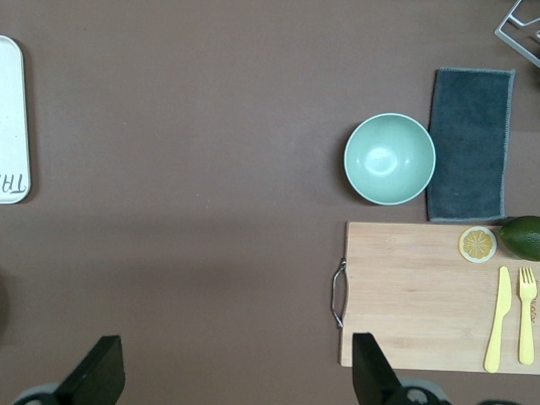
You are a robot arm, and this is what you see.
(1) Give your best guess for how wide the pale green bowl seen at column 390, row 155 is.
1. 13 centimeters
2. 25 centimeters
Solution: 1. 13 centimeters
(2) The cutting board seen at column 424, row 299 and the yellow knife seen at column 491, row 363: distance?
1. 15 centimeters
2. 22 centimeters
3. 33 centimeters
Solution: 1. 15 centimeters
